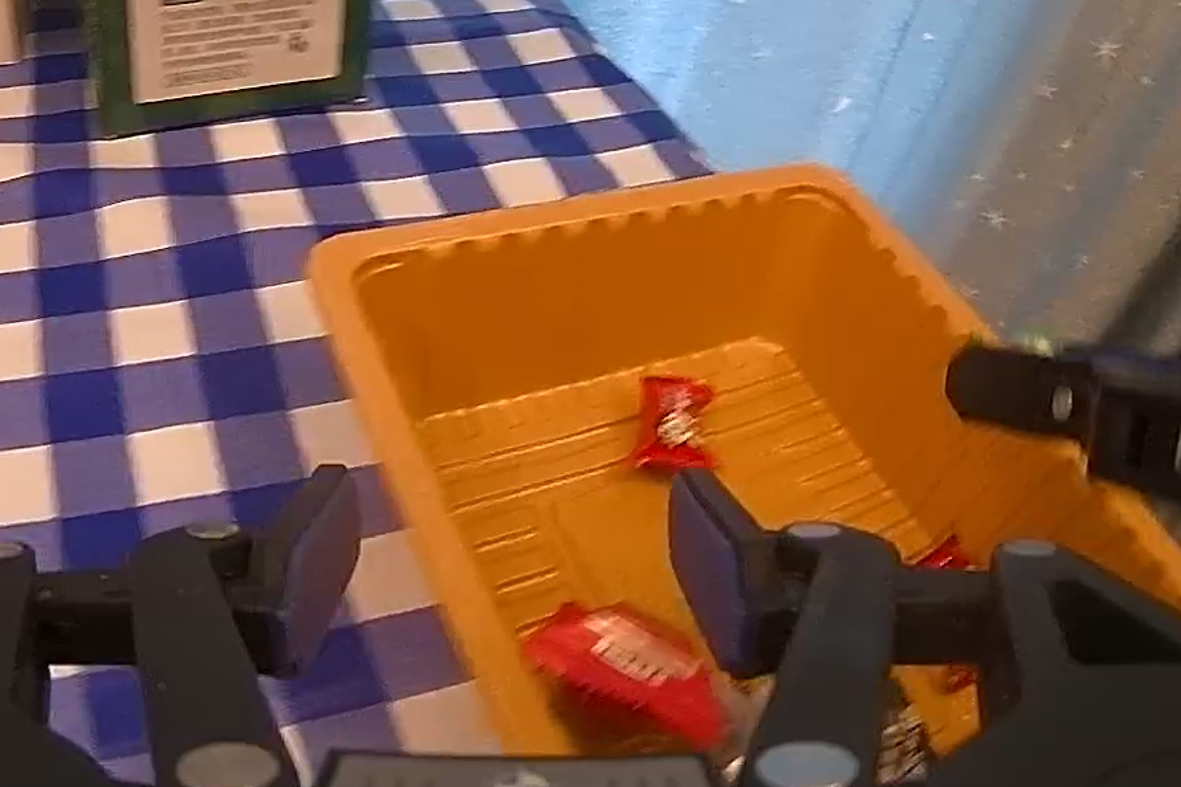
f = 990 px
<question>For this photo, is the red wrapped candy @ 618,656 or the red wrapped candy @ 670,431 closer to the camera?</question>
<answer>Of the red wrapped candy @ 618,656 and the red wrapped candy @ 670,431, nearest the camera position is the red wrapped candy @ 618,656.</answer>
